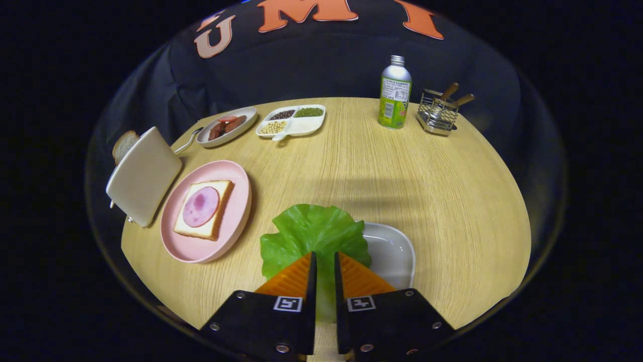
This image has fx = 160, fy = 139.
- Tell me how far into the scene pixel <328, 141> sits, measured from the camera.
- 30.8 cm from the camera.
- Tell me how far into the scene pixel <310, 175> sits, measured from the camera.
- 25.8 cm from the camera.
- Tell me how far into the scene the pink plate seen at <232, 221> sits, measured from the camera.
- 19.9 cm from the camera.
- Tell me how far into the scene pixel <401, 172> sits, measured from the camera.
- 24.5 cm from the camera.
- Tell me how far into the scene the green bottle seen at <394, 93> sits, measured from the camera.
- 25.4 cm from the camera.
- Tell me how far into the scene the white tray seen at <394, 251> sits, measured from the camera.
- 16.3 cm from the camera.
